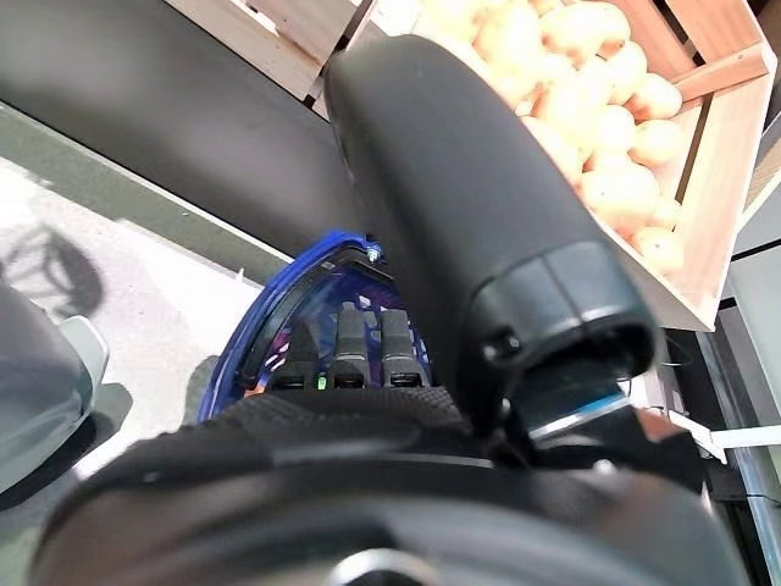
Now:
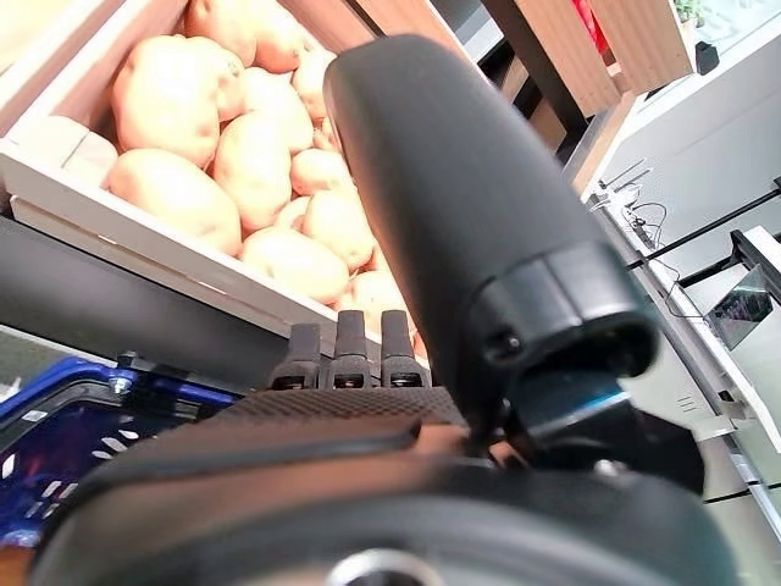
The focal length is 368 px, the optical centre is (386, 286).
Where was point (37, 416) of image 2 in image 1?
[330, 266]
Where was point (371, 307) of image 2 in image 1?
[606, 200]
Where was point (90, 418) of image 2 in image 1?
[354, 280]
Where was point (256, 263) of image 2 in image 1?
hidden
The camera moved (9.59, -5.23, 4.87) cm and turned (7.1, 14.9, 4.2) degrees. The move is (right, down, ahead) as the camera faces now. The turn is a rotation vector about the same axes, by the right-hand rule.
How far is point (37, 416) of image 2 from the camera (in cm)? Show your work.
In image 1: (330, 266)
Lens distortion: small
Without the rotation = (330, 266) rotated by (-7.1, -14.9, -4.2) degrees = (226, 320)
Disparity in x = 226 − 37 = 189 px
Pixels from centre = 226 − 386 = -160 px
Depth = (focal length × move right − pixels from centre × move ahead) ÷ disparity = (368 × 9.59 − (-160) × 4.87) ÷ 189 = (3529.12 − (-779.2)) ÷ 189 = 4308.32 ÷ 189 = 22.8 cm
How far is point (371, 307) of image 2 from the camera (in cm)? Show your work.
In image 1: (606, 200)
Lens distortion: small
Without the rotation = (606, 200) rotated by (-7.1, -14.9, -4.2) degrees = (484, 243)
Disparity in x = 484 − 371 = 113 px
Pixels from centre = 484 − 386 = 98 px
Depth = (focal length × move right − pixels from centre × move ahead) ÷ disparity = (368 × 9.59 − 98 × 4.87) ÷ 113 = (3529.12 − 477.26) ÷ 113 = 3051.86 ÷ 113 = 27.0 cm
